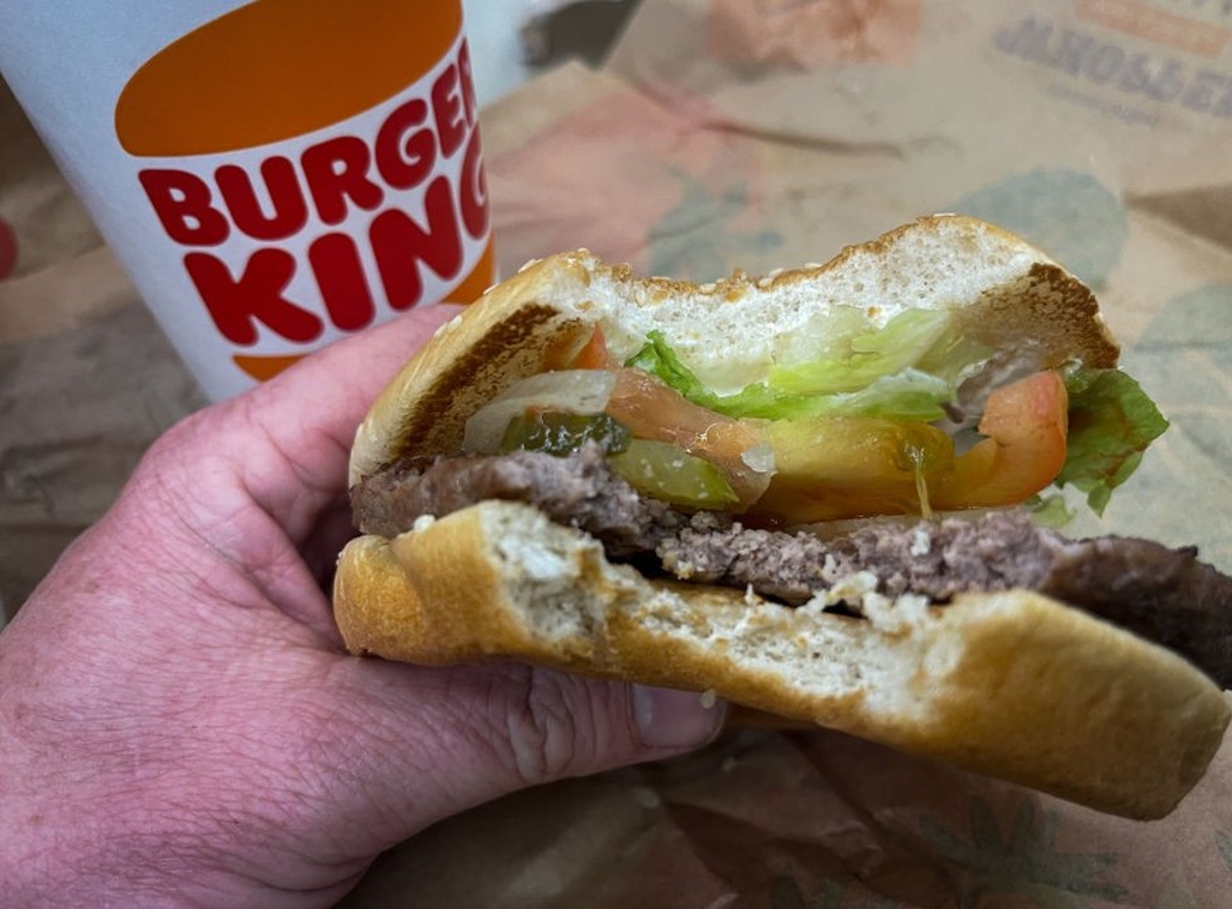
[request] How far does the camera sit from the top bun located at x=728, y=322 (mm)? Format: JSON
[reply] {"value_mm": 214}
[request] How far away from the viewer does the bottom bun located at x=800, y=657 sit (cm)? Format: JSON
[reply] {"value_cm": 17.9}
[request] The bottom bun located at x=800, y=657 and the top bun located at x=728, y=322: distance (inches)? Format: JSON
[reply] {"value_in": 2.2}
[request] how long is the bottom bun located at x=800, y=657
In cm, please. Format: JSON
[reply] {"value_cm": 10.5}
